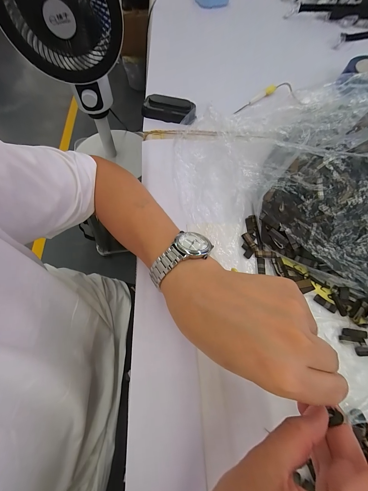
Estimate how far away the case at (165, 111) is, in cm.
41.0
